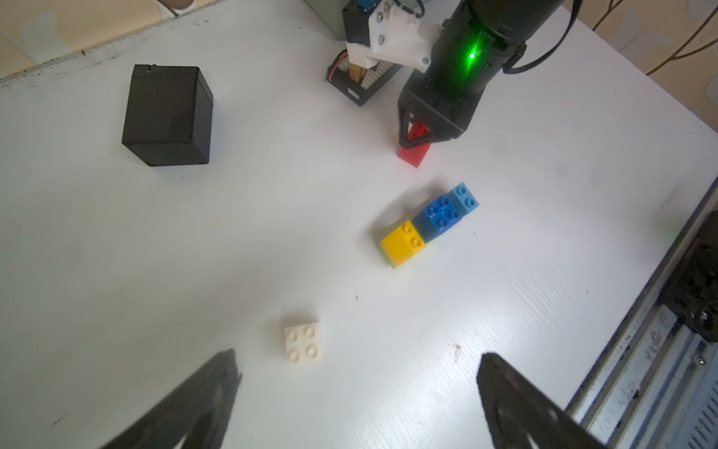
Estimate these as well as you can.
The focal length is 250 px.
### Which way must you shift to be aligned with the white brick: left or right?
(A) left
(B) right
(A)

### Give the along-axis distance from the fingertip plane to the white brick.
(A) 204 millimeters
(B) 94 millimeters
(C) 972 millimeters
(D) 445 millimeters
(B)

